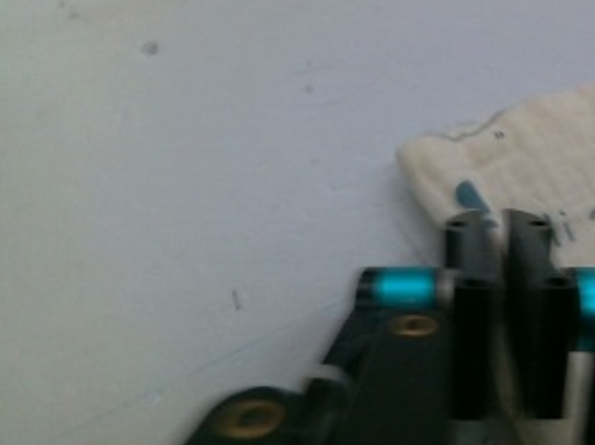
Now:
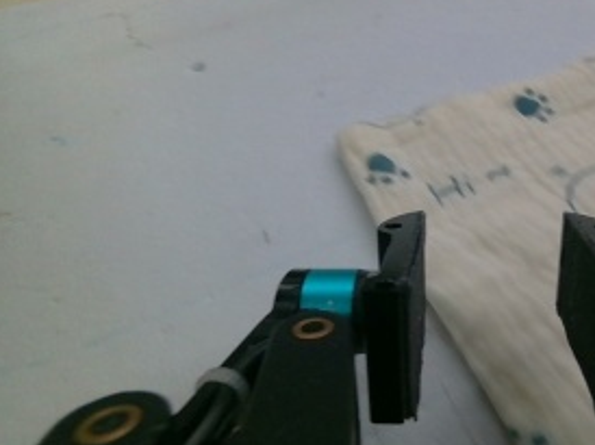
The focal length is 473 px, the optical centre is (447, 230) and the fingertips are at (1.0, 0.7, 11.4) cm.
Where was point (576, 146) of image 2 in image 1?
out of view
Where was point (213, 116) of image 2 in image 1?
[171, 118]
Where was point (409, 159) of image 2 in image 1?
[489, 188]
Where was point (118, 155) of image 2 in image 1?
[42, 174]
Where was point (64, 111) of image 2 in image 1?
out of view
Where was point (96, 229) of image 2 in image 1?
[9, 284]
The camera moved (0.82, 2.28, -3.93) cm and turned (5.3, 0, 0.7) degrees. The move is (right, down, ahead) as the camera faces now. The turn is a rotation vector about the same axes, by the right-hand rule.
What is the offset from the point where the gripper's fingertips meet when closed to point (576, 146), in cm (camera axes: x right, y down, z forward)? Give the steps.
Match in image 1: out of view, so can't triangulate
Estimated depth ≈ 17.4 cm
Right of the camera = (x − centre x) × depth ÷ focal length = (576 − 447) × 17.4 ÷ 473 = 4.7 cm
Down from the camera = (y − centre y) × depth ÷ focal length = (146 − 230) × 17.4 ÷ 473 = -3.1 cm
Offset = (right, down, depth) − fingertips = (4.7, -3.1, 17.4) − (1.0, 0.7, 11.4) = (3.7, -3.8, 6.0) cm
Is that point where the fingertips would close? no
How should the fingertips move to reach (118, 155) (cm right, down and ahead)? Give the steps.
Match in image 1: (42, 174)
Lens distortion: small
Without the rotation = (42, 174) rotated by (-5.3, 0, -0.7) degrees = (44, 223)
Shift in x = 44 − 118 = -74 px
Pixels from centre = 44 − 447 = -403 px
Depth = (focal length × move right − pixels from centre × move ahead) ÷ shift = (473 × 0.82 − (-403) × (-3.93)) ÷ (-74) = (387.86 − 1583.79) ÷ (-74) = -1195.93 ÷ (-74) = 16.2 cm
Right of the camera = (x − centre x) × depth ÷ focal length = (118 − 447) × 16.2 ÷ 473 = -11.3 cm
Down from the camera = (y − centre y) × depth ÷ focal length = (155 − 230) × 16.2 ÷ 473 = -2.6 cm
Offset = (right, down, depth) − fingertips = (-11.3, -2.6, 16.2) − (1.0, 0.7, 11.4) = (-12.3, -3.3, 4.8) cm
Is that point where the fingertips would close? no
